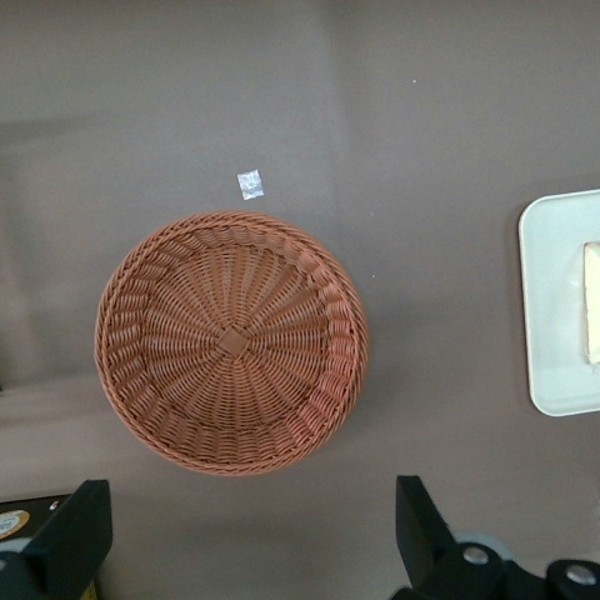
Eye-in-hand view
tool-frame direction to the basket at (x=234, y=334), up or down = down
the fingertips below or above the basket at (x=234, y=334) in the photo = below
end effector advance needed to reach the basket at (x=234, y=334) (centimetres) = 40.2
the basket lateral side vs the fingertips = left
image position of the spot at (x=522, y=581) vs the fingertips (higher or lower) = lower
